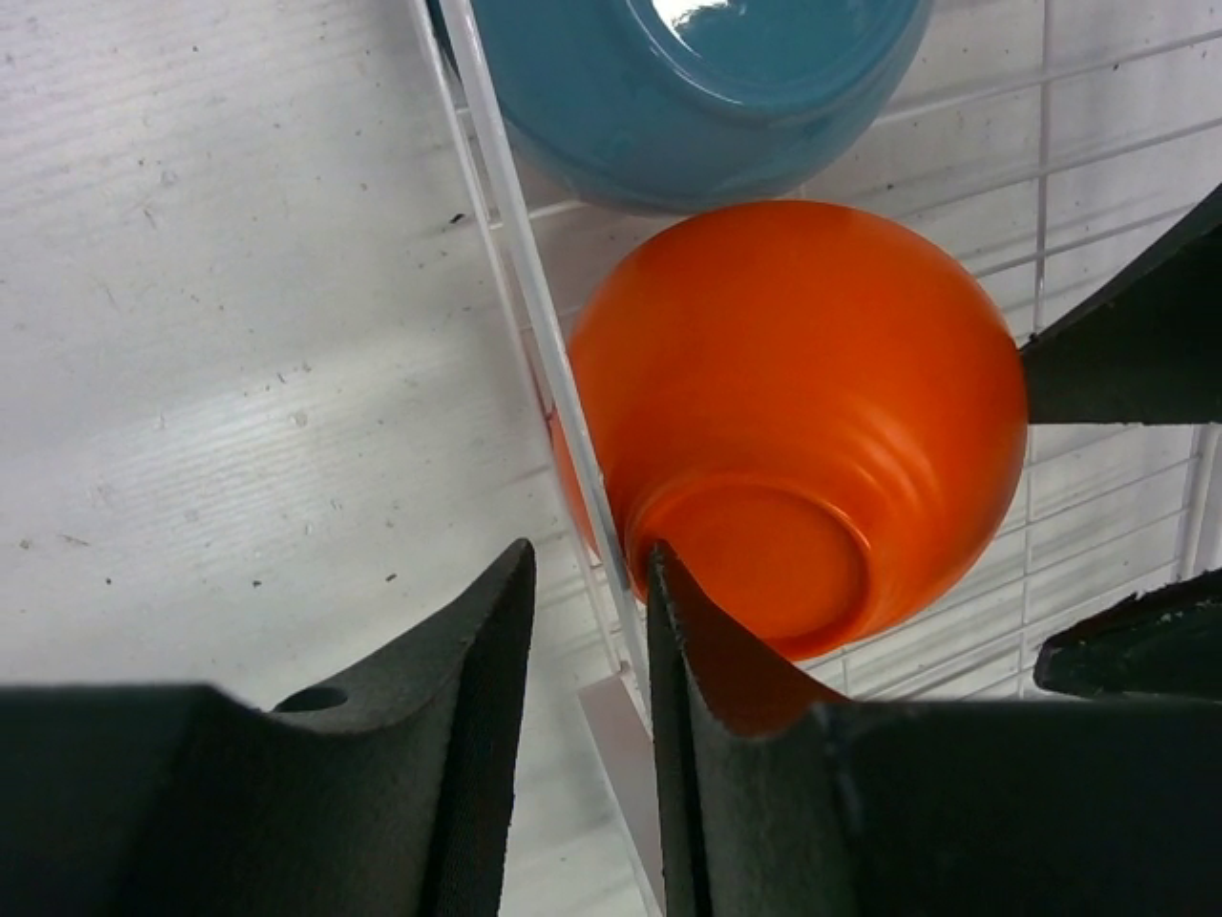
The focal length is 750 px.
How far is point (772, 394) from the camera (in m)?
0.14
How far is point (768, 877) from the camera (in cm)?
4.5
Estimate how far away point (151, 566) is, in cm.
23.0
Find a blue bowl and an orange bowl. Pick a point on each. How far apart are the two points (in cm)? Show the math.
Blue bowl: at (680, 106), depth ≈ 13.9 cm
Orange bowl: at (804, 396), depth ≈ 13.8 cm
Offset across the image ≈ 5.9 cm
Depth offset = 13.9 − 13.8 = 0.1 cm
Straight-line distance = √(offset across the image² + depth offset²) = √(5.9² + 0.1²) = 5.9 cm
